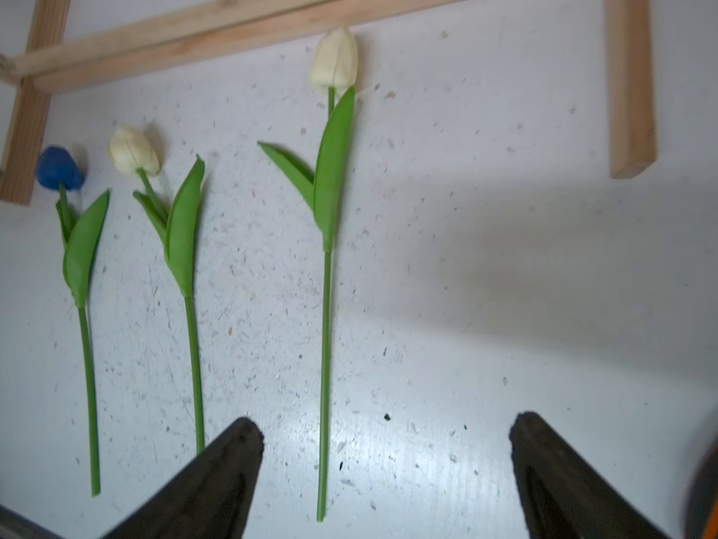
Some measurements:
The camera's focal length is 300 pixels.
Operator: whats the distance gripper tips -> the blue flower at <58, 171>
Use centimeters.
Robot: 42.2 cm.
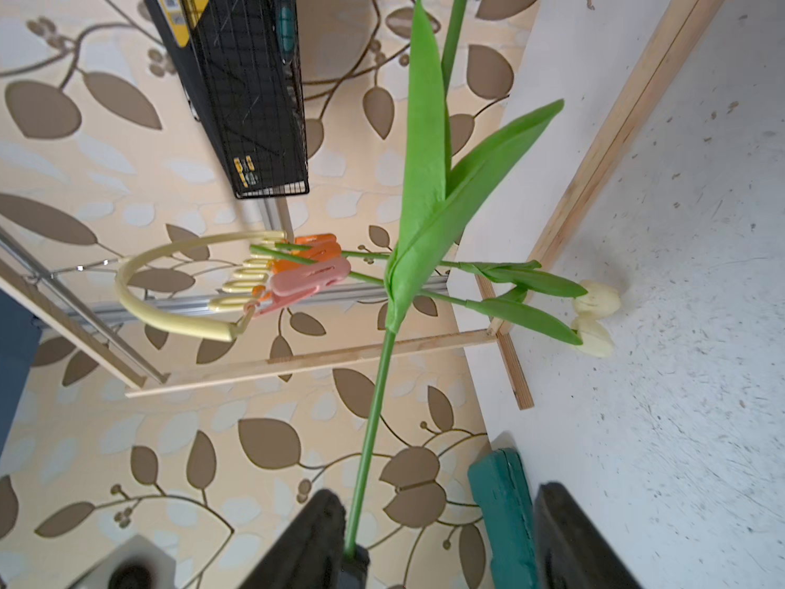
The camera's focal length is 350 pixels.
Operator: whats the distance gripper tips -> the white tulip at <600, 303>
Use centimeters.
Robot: 32.2 cm.
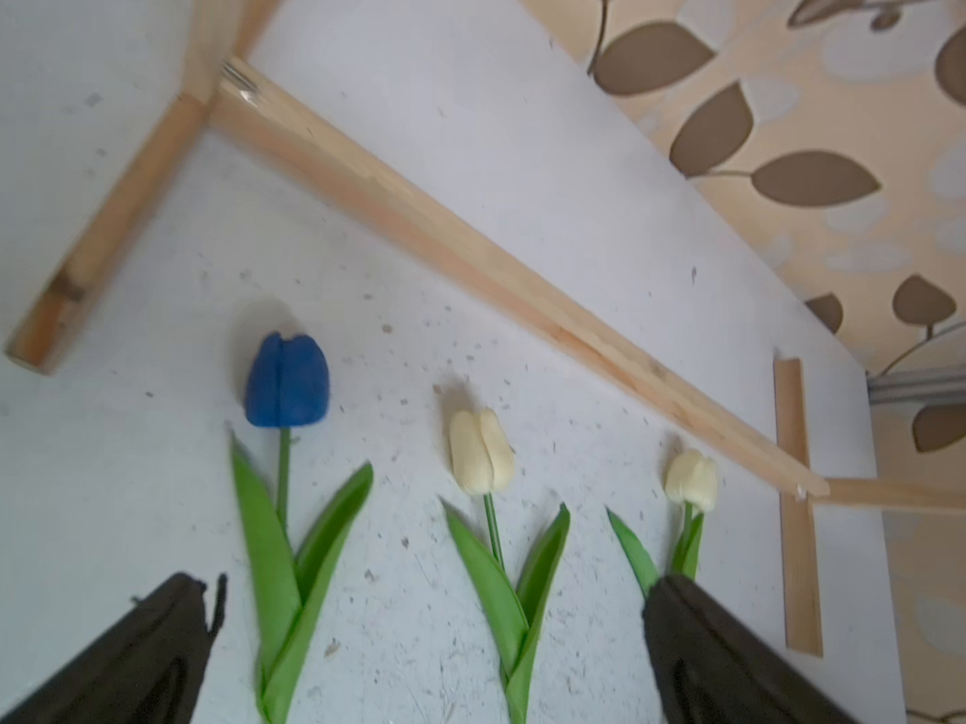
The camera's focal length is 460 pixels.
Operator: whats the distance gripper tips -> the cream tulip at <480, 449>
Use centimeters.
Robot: 15.1 cm.
